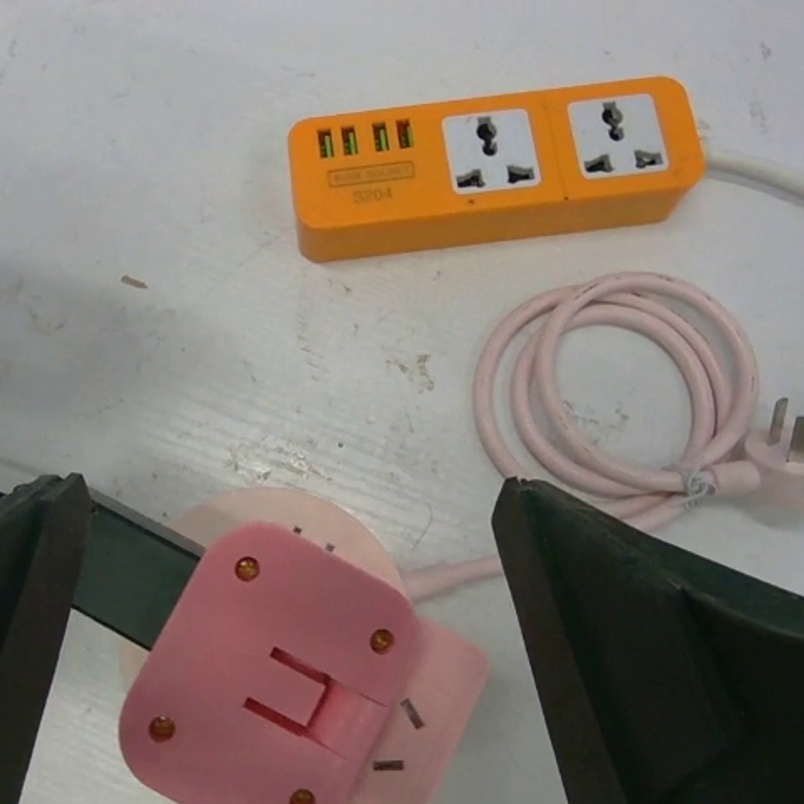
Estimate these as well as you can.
1. Which direction in the image, down or up, should the plug be moved toward the orange power strip?
Options: up | down
up
2. Seen from the wrist camera, is moving the orange power strip toward the socket a move to the right or to the left?
Options: right | left
left
3. If the robot picked up the orange power strip, which horizontal direction would it need to carry it to reach the plug?
Options: right | left
left
4. Answer farther or closer: relative to the camera, which way must the orange power strip move to reach the socket?
Options: closer | farther
closer
